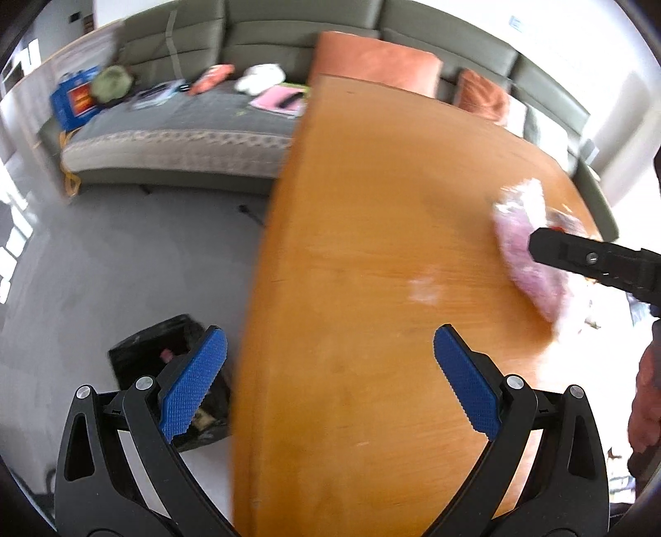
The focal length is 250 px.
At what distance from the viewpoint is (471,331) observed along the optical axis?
0.214 m

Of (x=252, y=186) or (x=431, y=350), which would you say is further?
(x=252, y=186)

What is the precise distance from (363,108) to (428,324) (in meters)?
0.372

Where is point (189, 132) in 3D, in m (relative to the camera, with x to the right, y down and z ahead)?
(-0.490, -0.457, 0.695)

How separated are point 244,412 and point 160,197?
1294 mm

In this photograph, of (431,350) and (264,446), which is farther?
(431,350)

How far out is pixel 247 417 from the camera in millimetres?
153

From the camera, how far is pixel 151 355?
0.630 metres

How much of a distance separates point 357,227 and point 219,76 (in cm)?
118.8

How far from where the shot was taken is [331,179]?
0.915ft

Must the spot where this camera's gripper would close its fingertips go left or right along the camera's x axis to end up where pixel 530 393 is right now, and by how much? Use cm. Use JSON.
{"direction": "right", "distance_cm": 6.6}

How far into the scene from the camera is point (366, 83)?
0.456 metres

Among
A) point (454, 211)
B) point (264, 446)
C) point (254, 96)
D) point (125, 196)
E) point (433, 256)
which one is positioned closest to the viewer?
point (264, 446)

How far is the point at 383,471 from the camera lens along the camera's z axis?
0.473ft

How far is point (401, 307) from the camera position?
21.5cm

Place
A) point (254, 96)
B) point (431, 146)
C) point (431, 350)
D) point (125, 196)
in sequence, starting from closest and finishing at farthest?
point (431, 350) → point (431, 146) → point (254, 96) → point (125, 196)

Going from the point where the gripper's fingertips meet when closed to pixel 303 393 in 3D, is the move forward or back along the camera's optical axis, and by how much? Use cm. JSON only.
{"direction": "forward", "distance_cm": 3.9}

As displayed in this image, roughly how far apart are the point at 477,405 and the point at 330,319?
0.143 metres

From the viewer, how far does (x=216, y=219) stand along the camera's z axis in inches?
41.11

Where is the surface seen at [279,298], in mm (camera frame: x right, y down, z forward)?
(-42, 27, 203)

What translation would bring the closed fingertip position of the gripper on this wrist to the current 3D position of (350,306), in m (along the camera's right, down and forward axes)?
(0.015, 0.000, 0.078)

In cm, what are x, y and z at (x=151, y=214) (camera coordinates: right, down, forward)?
(-88.3, -24.6, 100.5)

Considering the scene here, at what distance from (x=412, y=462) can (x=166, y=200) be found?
1357mm

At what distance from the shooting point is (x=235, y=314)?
2.834 ft

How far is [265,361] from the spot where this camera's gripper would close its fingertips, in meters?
0.077

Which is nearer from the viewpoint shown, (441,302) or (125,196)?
(441,302)

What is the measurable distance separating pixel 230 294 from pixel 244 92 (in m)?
0.831
